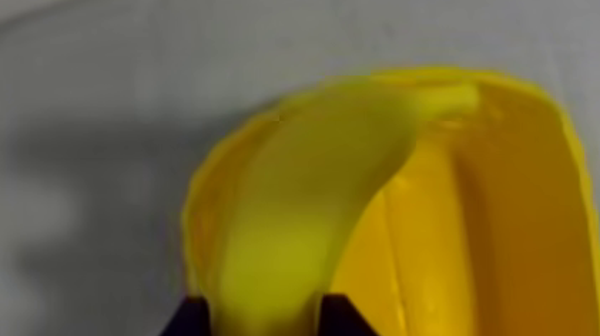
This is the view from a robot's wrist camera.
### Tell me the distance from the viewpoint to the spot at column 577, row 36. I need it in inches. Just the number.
13.5

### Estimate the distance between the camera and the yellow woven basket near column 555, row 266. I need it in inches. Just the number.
10.0

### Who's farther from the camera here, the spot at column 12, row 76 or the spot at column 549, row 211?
spot at column 12, row 76

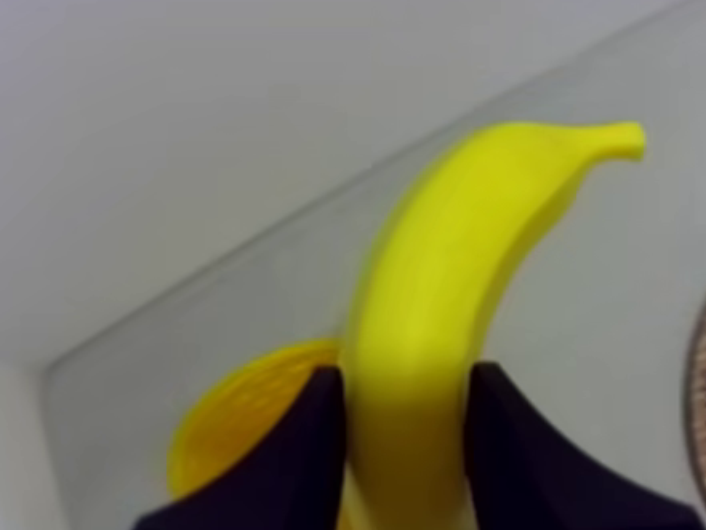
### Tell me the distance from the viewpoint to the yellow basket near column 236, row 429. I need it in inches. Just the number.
18.5

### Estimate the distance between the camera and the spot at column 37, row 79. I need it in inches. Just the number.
13.8

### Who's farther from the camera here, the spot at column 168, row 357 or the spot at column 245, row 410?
spot at column 168, row 357

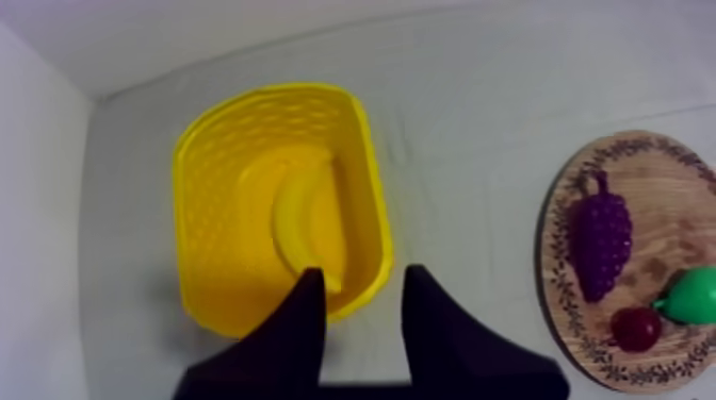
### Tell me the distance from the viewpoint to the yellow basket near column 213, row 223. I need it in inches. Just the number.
16.6

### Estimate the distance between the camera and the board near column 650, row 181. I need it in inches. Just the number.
16.8

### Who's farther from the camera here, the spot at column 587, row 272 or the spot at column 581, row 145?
spot at column 581, row 145

